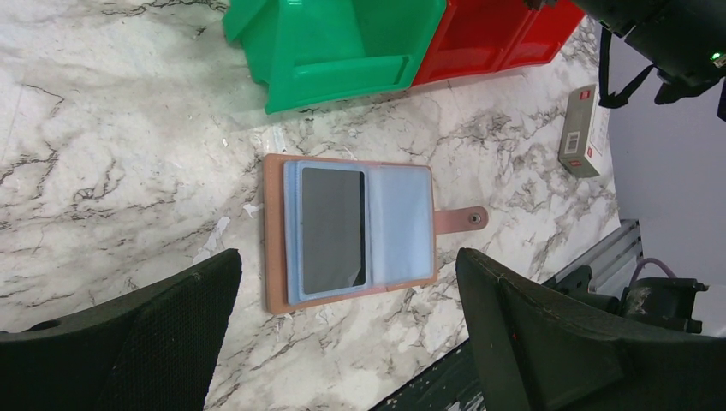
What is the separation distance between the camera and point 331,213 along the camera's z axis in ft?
0.862

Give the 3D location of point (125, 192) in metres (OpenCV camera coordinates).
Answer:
(-0.128, -0.010, 0.196)

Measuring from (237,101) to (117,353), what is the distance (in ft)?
0.624

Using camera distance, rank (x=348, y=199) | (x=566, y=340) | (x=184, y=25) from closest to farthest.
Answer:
1. (x=566, y=340)
2. (x=184, y=25)
3. (x=348, y=199)

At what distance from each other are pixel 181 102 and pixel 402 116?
0.177m

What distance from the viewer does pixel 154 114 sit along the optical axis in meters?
0.205

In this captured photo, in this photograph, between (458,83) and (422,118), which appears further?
(458,83)

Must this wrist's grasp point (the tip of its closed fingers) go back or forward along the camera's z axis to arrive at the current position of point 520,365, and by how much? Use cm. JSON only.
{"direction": "back", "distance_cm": 5.8}

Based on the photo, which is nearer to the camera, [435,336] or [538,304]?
[538,304]

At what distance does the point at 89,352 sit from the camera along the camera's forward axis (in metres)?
0.066

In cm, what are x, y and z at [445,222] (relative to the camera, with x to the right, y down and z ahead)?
(7.3, 1.1, 34.4)

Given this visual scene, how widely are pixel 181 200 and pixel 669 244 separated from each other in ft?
2.466

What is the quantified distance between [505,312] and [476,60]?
28.0cm

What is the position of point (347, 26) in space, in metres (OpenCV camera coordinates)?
(-0.015, -0.142, 0.286)

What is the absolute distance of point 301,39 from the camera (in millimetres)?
261

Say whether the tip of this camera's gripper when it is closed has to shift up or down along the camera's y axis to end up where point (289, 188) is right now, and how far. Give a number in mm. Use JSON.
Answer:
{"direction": "up", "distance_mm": 32}

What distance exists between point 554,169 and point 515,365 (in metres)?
0.457

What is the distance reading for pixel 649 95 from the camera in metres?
0.585

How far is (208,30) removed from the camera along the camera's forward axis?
224mm

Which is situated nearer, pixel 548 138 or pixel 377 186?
pixel 377 186

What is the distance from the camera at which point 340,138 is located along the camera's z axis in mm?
281

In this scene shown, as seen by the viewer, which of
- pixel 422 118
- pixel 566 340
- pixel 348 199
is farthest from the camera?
pixel 422 118

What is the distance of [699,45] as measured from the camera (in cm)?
20.0

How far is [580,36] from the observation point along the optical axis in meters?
0.555

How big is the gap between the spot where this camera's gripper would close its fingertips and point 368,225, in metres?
0.136

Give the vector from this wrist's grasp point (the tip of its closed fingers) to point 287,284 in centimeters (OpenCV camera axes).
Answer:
(-4.4, 3.0, 9.2)

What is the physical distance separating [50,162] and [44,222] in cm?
2.9
